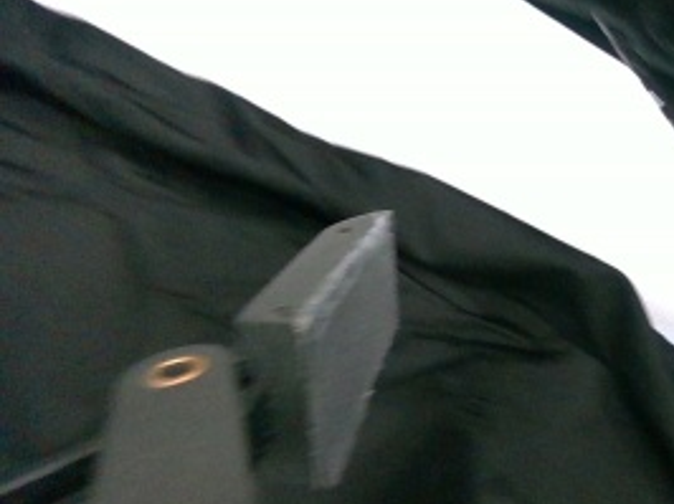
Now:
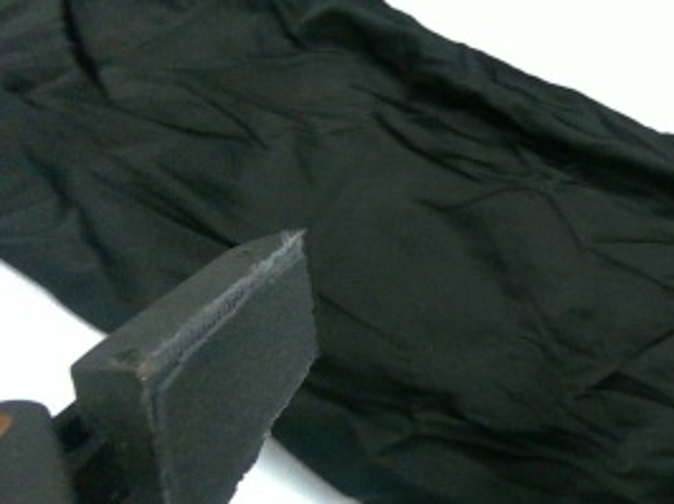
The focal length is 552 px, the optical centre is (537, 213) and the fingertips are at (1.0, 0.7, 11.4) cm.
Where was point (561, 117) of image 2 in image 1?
[161, 115]
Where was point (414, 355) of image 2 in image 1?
out of view
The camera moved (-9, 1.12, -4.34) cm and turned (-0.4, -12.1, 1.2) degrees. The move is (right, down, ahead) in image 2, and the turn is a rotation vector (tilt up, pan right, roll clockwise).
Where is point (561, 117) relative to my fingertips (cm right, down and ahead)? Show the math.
In image 1: (161, 115)
Lens distortion: small
Corrected for the turn = (161, 115) rotated by (0.4, 12.1, -1.2) degrees = (310, 128)
Parallax in x = 310 − 561 = -251 px
Pixels from centre = 310 − 537 = -227 px
Depth = (focal length × move right − pixels from centre × move ahead) ÷ parallax = (552 × (-9) − (-227) × (-4.34)) ÷ (-251) = (-4968 − 985.18) ÷ (-251) = -5953.18 ÷ (-251) = 23.7 cm
Right of the camera = (x − centre x) × depth ÷ focal length = (561 − 537) × 23.7 ÷ 552 = 1.0 cm
Down from the camera = (y − centre y) × depth ÷ focal length = (117 − 213) × 23.7 ÷ 552 = -4.1 cm
From the fingertips = (right, down, depth) − fingertips = (1.0, -4.1, 23.7) − (1.0, 0.7, 11.4) = (0.0, -4.8, 12.3) cm
Would the fingertips close on that exact spot? no
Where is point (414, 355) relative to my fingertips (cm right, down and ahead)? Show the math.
In image 1: out of view, so can't triangulate
Estimated depth ≈ 16.9 cm
Right of the camera = (x − centre x) × depth ÷ focal length = (414 − 537) × 16.9 ÷ 552 = -3.8 cm
Down from the camera = (y − centre y) × depth ÷ focal length = (355 − 213) × 16.9 ÷ 552 = 4.3 cm
From the fingertips = (right, down, depth) − fingertips = (-3.8, 4.3, 16.9) − (1.0, 0.7, 11.4) = (-4.8, 3.6, 5.5) cm
Would the fingertips close on that exact spot? no
